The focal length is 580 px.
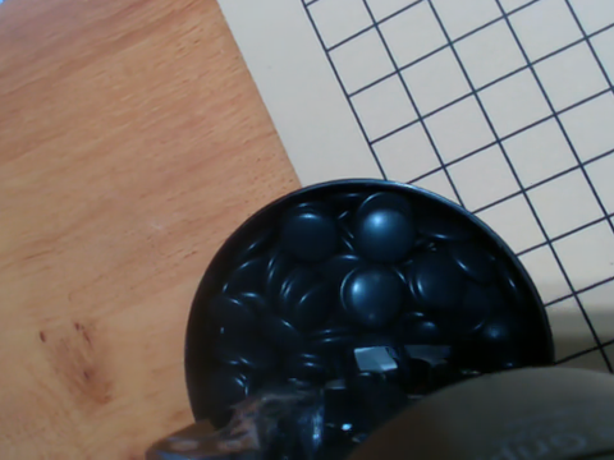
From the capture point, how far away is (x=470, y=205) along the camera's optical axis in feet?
0.795

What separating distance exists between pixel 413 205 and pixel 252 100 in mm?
98

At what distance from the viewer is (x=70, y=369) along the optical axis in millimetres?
277

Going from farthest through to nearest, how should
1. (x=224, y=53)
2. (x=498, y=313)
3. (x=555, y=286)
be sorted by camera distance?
1. (x=224, y=53)
2. (x=555, y=286)
3. (x=498, y=313)

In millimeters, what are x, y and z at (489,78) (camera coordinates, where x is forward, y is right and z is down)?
(242, 75, -63)

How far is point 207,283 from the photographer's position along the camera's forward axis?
21.9 centimetres

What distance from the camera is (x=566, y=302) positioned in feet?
0.771

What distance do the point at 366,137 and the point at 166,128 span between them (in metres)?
0.093

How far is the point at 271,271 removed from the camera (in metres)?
0.218

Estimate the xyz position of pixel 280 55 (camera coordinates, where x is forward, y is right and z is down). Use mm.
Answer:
(259, -12, -78)

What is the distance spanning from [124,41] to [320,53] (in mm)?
95

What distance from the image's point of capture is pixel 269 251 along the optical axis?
221 mm

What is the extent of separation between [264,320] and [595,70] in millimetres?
164

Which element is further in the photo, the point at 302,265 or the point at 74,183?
the point at 74,183

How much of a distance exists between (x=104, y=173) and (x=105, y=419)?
11.7cm

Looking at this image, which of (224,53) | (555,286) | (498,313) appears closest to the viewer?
(498,313)

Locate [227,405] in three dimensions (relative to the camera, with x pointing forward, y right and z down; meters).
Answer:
(0.219, -0.030, 0.067)

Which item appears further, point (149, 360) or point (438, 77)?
point (149, 360)

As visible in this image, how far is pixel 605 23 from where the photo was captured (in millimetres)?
234

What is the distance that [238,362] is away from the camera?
221 mm

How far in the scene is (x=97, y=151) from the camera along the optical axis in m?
0.276

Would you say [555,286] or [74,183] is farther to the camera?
[74,183]

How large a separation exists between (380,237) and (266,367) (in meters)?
0.066
